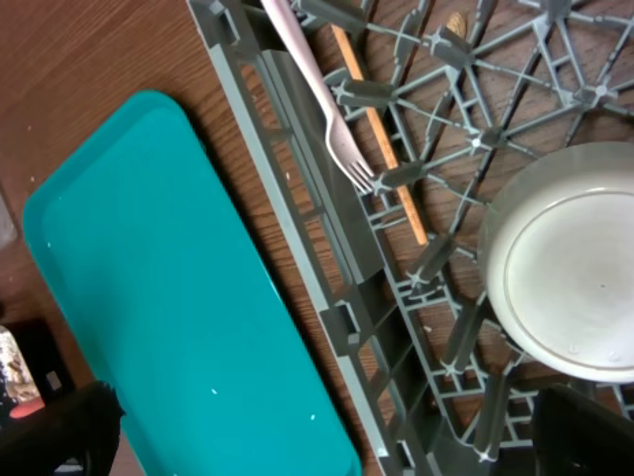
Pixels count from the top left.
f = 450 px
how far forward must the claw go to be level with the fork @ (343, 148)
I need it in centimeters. ~23.2 cm
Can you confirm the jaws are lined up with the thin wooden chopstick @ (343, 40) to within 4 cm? no
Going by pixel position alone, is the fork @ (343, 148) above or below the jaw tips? above
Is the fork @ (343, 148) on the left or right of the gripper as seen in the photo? right
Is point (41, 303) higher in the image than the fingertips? yes
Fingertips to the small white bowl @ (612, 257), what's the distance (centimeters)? ~15.6 cm
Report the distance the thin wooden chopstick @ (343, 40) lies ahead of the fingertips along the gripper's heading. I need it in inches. ~9.3 in
